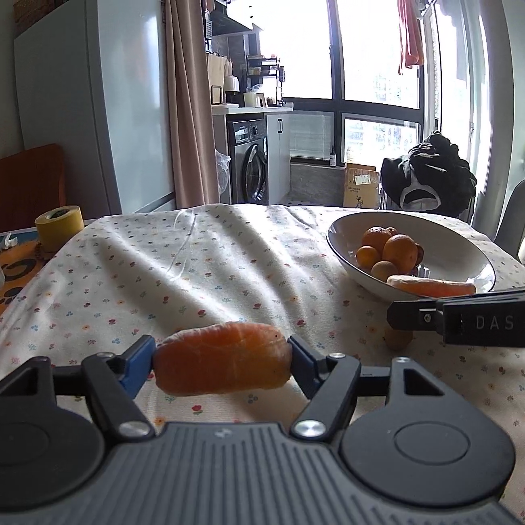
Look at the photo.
Operator: The stubby orange carrot chunk is not as close as the yellow tape roll to which side edge of the photo, left or right?
Robot: Left.
Operator: Making a collage where they overlap and the real depth order is kept, which of the stubby orange carrot chunk or the yellow tape roll goes behind?
Robot: The yellow tape roll.
